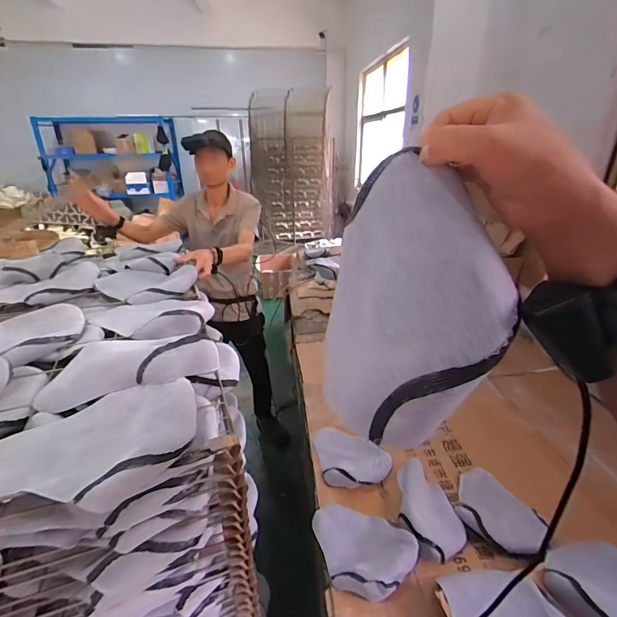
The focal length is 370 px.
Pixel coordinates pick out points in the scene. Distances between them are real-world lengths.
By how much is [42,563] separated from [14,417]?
8.31 inches

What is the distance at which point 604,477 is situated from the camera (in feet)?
2.846

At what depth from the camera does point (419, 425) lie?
0.265 meters

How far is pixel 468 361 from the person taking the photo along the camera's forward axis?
0.237 m

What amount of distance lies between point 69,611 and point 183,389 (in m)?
0.396

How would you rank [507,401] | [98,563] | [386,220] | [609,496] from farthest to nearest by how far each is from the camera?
[507,401] → [609,496] → [98,563] → [386,220]

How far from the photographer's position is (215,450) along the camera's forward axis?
0.514 meters

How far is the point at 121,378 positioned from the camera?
585 millimetres

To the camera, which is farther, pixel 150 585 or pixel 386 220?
pixel 150 585

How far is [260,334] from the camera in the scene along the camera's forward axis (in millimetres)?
1875

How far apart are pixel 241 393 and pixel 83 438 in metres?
1.847

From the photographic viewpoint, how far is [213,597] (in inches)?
25.26

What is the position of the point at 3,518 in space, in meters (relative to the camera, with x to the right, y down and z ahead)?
(-0.370, 0.255, 0.448)

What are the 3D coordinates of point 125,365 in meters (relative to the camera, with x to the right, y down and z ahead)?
(-0.293, 0.091, 0.590)

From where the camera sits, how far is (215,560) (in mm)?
645

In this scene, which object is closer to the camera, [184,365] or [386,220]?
[386,220]

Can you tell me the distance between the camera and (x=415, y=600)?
2.655ft

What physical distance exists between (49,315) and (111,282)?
0.259 m

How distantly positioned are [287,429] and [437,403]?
2046 millimetres

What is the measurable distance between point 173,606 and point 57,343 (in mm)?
521

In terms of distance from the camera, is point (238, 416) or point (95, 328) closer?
point (238, 416)

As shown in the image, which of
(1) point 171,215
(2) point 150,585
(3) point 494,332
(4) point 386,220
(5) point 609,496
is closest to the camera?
(3) point 494,332

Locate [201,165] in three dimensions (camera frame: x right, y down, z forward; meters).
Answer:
(-0.466, -0.625, 1.610)
